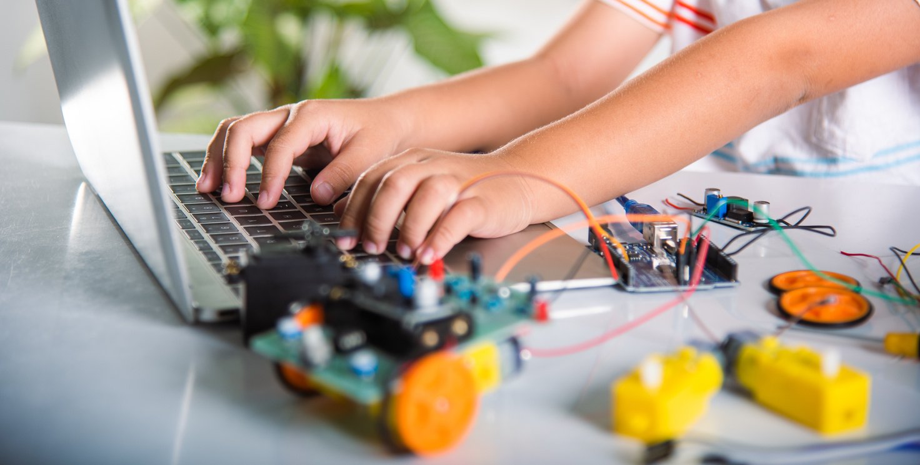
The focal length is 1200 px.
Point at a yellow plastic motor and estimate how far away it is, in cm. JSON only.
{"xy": [804, 385], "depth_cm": 51.6}
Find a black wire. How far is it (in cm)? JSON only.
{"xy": [784, 228], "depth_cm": 77.9}
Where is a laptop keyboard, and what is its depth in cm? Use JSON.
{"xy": [244, 214], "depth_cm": 78.7}
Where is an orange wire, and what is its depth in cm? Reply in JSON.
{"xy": [555, 184], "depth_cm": 67.1}
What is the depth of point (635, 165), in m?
0.790
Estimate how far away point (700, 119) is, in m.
0.794
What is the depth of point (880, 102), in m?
0.992
